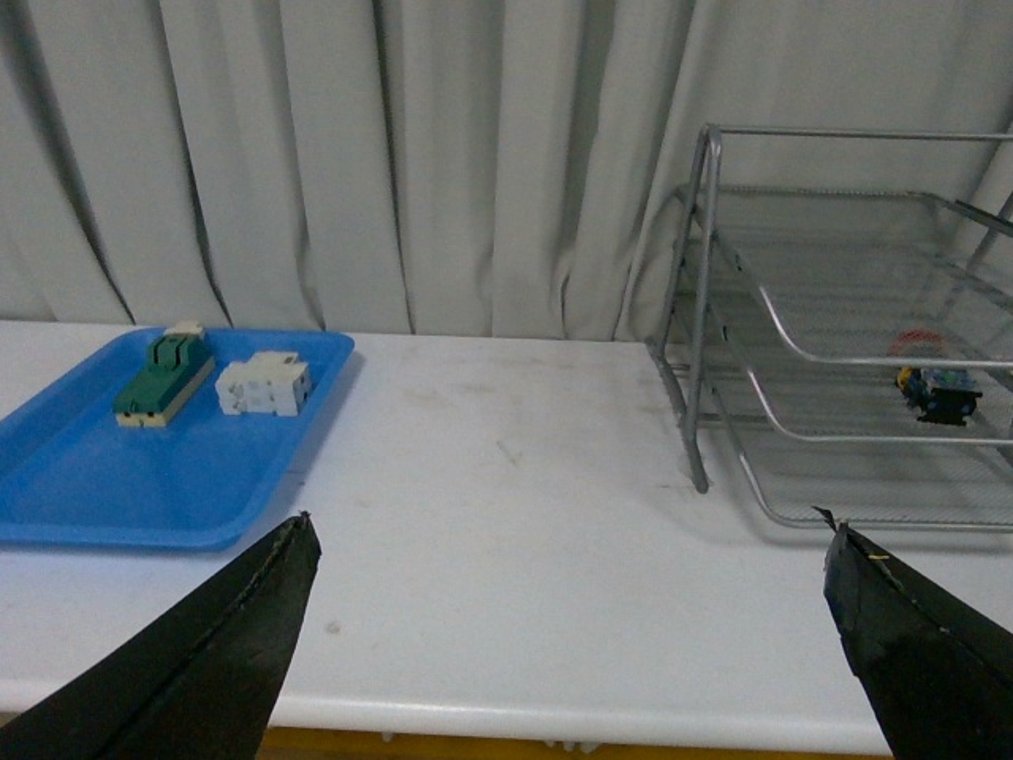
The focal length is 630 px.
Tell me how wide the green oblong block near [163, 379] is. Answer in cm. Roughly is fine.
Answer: About 6 cm.
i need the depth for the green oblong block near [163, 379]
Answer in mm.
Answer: About 594 mm.
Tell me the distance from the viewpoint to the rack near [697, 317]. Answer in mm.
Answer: About 537 mm.
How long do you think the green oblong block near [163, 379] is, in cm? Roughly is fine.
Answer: About 12 cm.
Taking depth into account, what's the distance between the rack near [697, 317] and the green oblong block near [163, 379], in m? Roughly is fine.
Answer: About 0.49 m.
